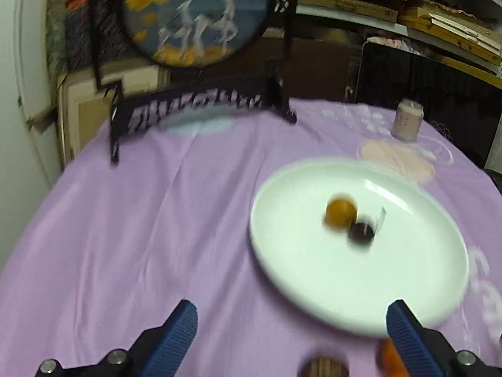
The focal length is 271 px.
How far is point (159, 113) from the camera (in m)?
0.453
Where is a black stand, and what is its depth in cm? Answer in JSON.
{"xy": [199, 7], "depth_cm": 33.8}
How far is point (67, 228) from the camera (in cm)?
26.4
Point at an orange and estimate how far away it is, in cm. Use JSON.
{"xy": [340, 212], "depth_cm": 30.4}
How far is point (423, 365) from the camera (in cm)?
7.3
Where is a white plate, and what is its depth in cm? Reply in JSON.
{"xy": [401, 292], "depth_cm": 25.6}
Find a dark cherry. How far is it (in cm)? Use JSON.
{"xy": [360, 232], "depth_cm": 29.0}
